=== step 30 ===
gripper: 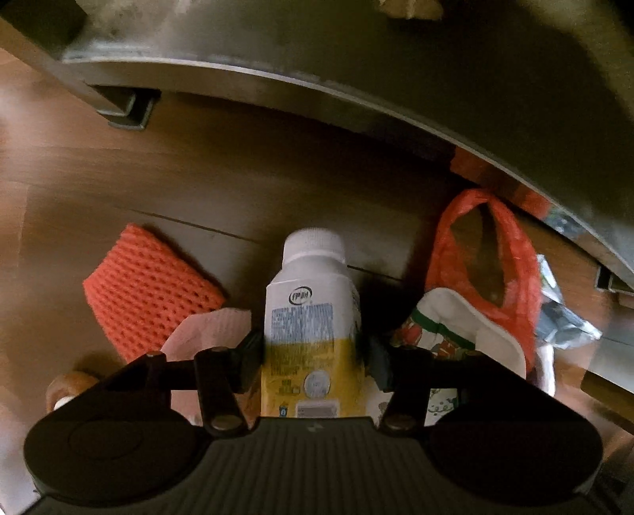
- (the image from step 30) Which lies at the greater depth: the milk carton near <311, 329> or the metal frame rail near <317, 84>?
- That's the milk carton.
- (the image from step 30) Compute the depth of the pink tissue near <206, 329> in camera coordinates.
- It's about 17.5 cm away.
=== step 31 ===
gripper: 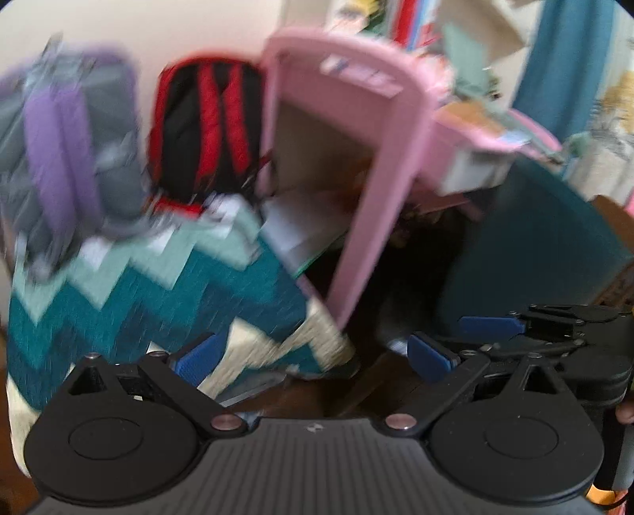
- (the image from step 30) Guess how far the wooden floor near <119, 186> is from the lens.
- Approximately 18.7 cm.
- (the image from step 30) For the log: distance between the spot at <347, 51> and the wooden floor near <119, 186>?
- It's about 18.8 cm.
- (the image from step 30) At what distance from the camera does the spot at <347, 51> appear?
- The spot at <347, 51> sits about 9.5 cm away.
